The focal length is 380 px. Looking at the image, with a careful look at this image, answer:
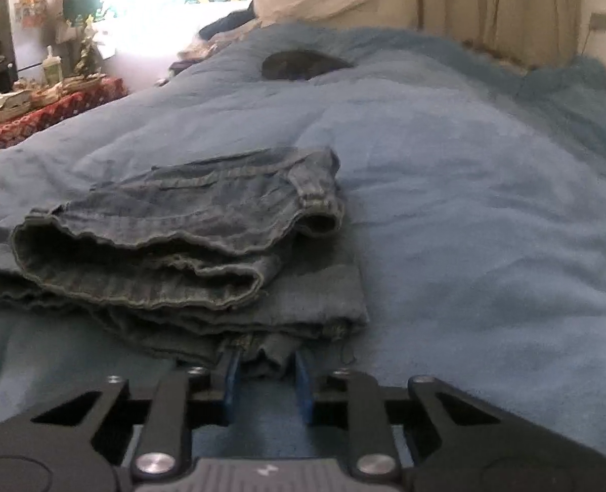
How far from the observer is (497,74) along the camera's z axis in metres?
1.086

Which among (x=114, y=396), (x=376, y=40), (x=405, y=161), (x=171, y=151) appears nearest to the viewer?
(x=114, y=396)

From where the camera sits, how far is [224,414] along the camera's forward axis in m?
0.088

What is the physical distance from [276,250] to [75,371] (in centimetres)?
11.4

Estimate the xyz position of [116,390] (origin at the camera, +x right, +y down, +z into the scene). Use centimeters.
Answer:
(-4.4, 3.4, 7.7)

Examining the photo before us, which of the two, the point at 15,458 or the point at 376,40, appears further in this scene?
the point at 376,40

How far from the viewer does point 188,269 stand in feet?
0.552

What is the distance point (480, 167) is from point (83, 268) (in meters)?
0.318

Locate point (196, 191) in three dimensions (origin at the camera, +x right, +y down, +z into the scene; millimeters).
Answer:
(-63, -33, 217)

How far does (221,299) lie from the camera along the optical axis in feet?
0.487

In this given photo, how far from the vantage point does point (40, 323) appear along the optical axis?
172 mm

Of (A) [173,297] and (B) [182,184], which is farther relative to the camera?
(B) [182,184]

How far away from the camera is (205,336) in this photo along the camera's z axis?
15.5 centimetres

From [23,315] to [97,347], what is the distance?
2.78 inches

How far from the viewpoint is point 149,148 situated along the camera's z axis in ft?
1.575

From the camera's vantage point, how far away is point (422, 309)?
0.172 m

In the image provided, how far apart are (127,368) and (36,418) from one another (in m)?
0.092

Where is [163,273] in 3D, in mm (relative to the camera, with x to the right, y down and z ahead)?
(-65, 13, 167)

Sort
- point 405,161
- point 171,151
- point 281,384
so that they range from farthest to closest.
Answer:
1. point 171,151
2. point 405,161
3. point 281,384

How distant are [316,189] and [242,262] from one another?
0.194 feet

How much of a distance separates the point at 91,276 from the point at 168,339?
0.050 m

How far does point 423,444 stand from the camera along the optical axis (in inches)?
2.80

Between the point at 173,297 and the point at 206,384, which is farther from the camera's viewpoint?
the point at 173,297
